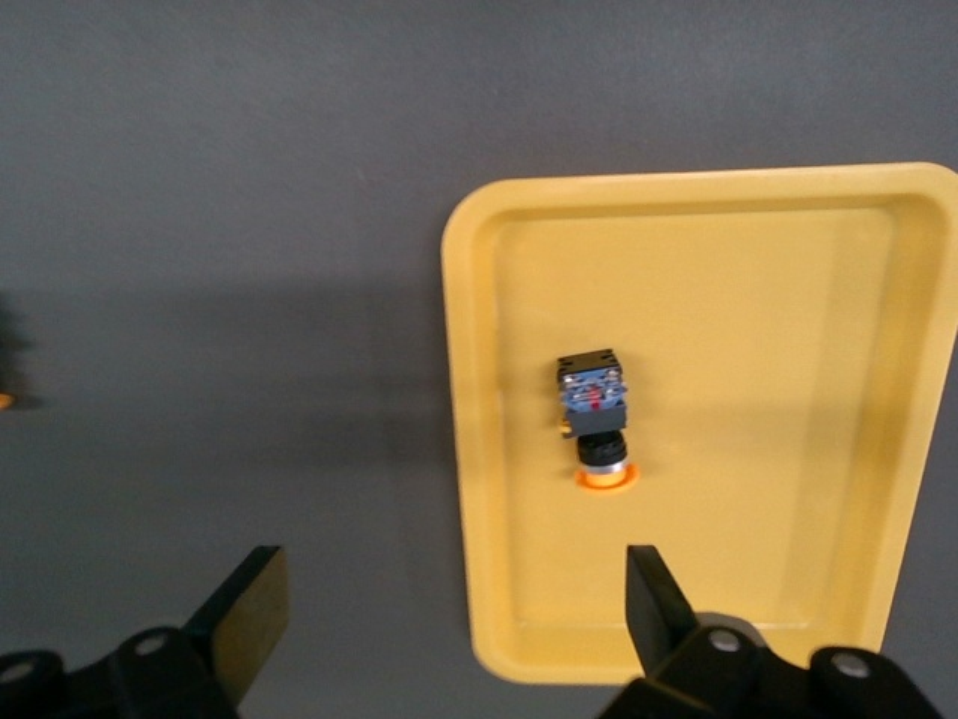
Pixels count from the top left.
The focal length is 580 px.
Input: Scanning the camera image from right to left, does the yellow-capped button @ (x=598, y=412) show up earlier than the gripper?
Output: Yes
Input: Drag the yellow tray @ (x=749, y=300) horizontally toward the nearest side edge of the frame. Which of its sides is at the back, right or left?
Output: Left
Input: Which half of the picture would contain the part of the yellow tray @ (x=749, y=300), right or left, after a flip that keeps the top and bottom edges where they are?
Output: Left
